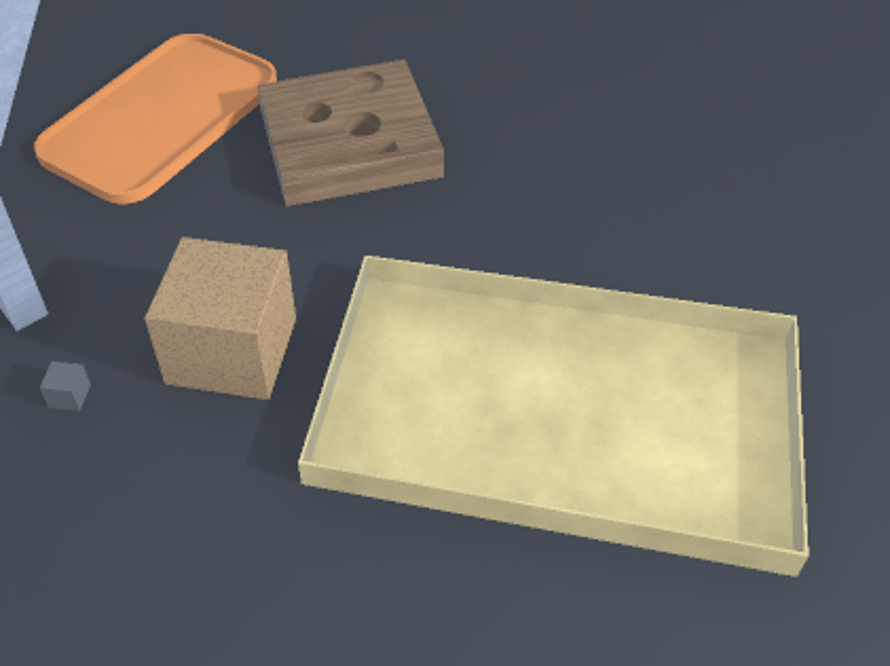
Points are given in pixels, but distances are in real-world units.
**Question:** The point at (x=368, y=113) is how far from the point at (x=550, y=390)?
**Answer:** 28.6 cm

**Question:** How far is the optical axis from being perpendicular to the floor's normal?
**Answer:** 51 degrees

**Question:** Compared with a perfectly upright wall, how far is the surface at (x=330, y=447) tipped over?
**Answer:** 89 degrees

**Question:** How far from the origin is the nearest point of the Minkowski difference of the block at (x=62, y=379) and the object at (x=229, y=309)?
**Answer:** 5.1 cm

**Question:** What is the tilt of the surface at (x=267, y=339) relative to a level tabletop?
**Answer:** 90 degrees

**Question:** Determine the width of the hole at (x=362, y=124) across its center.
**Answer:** 3.1 cm

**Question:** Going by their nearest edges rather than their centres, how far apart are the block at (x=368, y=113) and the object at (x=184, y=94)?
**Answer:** 0.8 cm

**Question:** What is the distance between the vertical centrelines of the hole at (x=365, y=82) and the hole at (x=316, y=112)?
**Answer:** 5.4 cm

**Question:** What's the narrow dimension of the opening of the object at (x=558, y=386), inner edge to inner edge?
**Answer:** 17.2 cm

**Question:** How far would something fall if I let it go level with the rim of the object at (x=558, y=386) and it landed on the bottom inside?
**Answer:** 2.2 cm

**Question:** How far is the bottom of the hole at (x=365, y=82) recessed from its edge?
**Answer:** 0.6 cm

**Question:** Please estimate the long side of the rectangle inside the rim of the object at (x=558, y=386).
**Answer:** 28.8 cm

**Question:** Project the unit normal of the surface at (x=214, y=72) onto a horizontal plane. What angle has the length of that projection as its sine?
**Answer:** 0 degrees

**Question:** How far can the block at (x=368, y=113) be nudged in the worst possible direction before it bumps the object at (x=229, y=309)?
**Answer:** 11.0 cm

